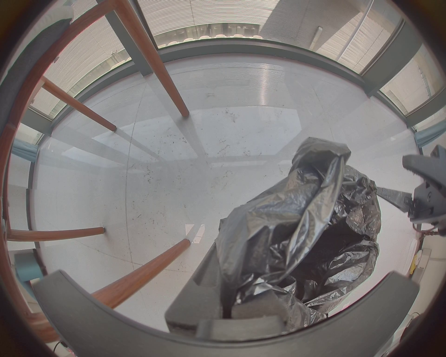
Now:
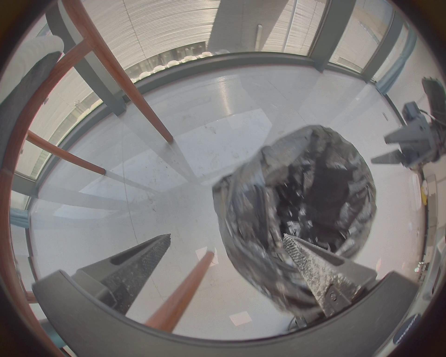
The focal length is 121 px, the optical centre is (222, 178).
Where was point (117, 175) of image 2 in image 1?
[125, 137]
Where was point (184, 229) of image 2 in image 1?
[170, 209]
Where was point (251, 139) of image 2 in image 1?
[269, 141]
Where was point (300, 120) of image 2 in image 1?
[329, 139]
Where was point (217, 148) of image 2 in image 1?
[229, 140]
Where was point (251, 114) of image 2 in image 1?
[279, 114]
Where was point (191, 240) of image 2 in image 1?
[174, 222]
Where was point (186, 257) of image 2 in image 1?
[164, 235]
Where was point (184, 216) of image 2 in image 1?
[174, 197]
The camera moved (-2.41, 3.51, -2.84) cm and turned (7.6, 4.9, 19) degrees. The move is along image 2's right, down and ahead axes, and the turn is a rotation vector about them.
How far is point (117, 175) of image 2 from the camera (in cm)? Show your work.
Same point in image 1: (125, 137)
Lens distortion: too large to triangulate
Estimated depth ≈ 38.3 cm
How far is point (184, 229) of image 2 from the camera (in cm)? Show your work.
Same point in image 1: (170, 209)
Lens distortion: small
With the camera's turn undone = (170, 209) rotated by (-7.6, -4.9, -19) degrees = (171, 247)
Disparity in y = 247 − 229 = 18 px
Pixels from centre = 247 − 178 = 69 px
Depth = (focal length × move down − pixels from centre × move ahead) ÷ disparity = (121 × 3.51 − 69 × (-2.84)) ÷ 18 = (424.71 − (-195.96)) ÷ 18 = 620.67 ÷ 18 = 34.5 cm
